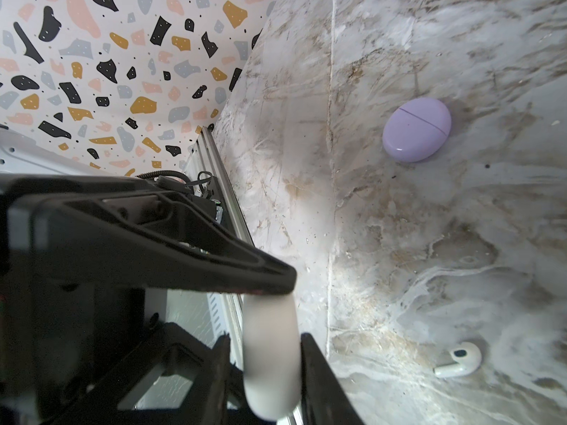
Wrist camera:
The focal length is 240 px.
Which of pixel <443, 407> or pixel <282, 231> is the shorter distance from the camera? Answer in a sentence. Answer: Pixel <443, 407> is closest.
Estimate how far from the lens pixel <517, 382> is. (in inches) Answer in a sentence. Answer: Pixel <517, 382> sits about 6 in away.
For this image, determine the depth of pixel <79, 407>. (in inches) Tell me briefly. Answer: About 3 in from the camera.
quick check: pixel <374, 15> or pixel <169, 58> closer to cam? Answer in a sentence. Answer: The closer one is pixel <374, 15>.
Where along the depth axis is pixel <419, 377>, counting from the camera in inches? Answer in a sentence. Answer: Pixel <419, 377> sits about 7 in away.
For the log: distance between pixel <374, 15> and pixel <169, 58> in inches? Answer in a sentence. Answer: It's about 18 in.
